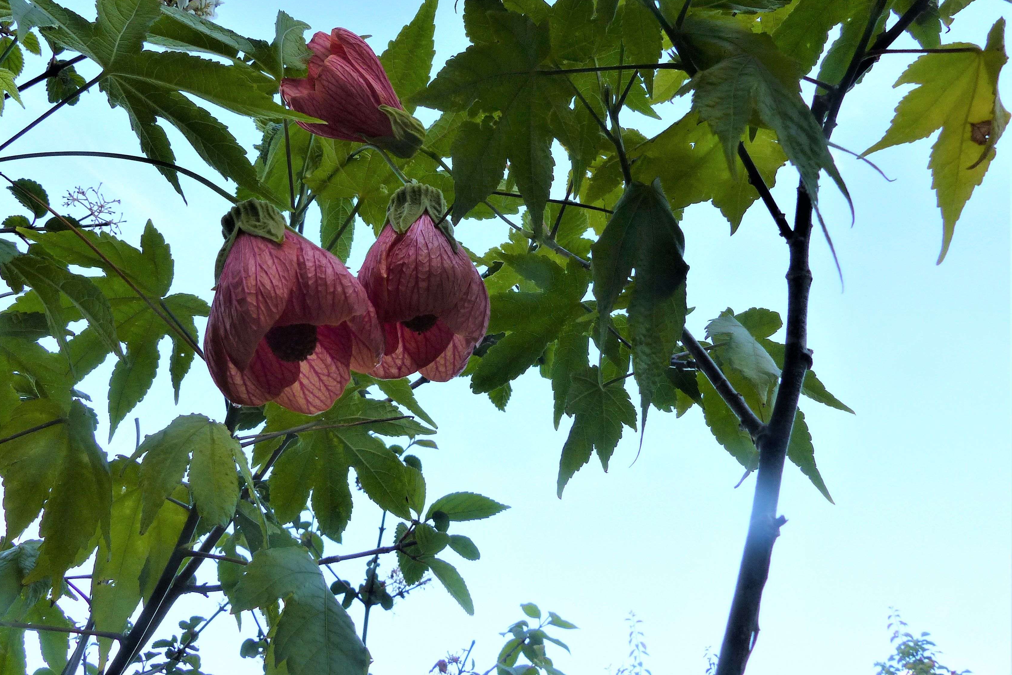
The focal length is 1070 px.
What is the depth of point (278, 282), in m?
0.255
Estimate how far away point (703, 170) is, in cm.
26.4
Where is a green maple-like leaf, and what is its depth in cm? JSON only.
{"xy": [164, 81], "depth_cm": 25.3}
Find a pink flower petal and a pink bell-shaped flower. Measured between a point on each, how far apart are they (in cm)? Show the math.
Pink flower petal: at (251, 294), depth ≈ 25.3 cm
Pink bell-shaped flower: at (286, 318), depth ≈ 25.8 cm
Gap in the image plane ≈ 1.0 cm
Depth gap = 25.8 - 25.3 = 0.5 cm
Total distance = √(gap in the image plane² + depth gap²) = √(1.0² + 0.5²) = 1.1 cm
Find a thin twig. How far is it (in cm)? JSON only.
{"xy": [113, 155], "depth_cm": 27.0}
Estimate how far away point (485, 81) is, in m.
0.232
